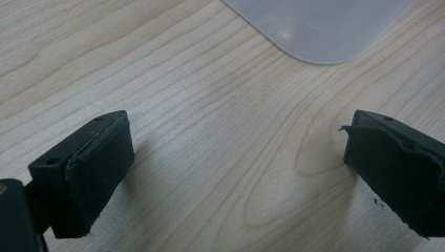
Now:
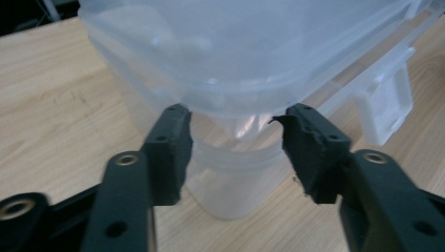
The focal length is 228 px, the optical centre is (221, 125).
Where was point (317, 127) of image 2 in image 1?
on the gripper
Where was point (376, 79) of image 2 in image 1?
out of view
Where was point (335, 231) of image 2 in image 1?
out of view
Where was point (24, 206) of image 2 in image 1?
on the gripper
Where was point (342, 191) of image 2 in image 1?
on the gripper
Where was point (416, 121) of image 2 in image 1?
out of view
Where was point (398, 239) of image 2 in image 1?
on the gripper
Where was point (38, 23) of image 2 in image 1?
out of view
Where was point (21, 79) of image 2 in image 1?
out of view
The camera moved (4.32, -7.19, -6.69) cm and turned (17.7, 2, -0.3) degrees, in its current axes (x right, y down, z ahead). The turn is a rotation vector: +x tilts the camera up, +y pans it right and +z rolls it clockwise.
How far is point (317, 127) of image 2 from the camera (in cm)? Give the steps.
In image 1: it moves with the camera, so can't triangulate
Estimated depth ≈ 8.5 cm
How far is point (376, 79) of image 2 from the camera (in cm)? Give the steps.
In image 1: out of view, so can't triangulate
Estimated depth ≈ 16.0 cm
